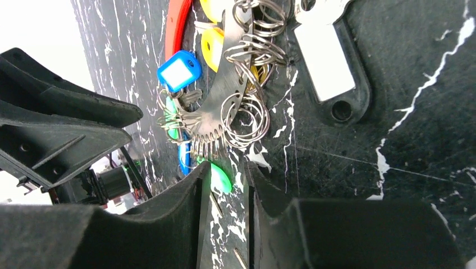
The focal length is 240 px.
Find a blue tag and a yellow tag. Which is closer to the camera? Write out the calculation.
Blue tag: at (179, 72), depth ≈ 17.0 cm
Yellow tag: at (212, 36), depth ≈ 13.1 cm
Compare the depths: 13.1 < 17.0
Closer: yellow tag
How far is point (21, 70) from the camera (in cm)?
20.0
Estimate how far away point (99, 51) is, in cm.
42.5
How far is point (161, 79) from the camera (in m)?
0.19
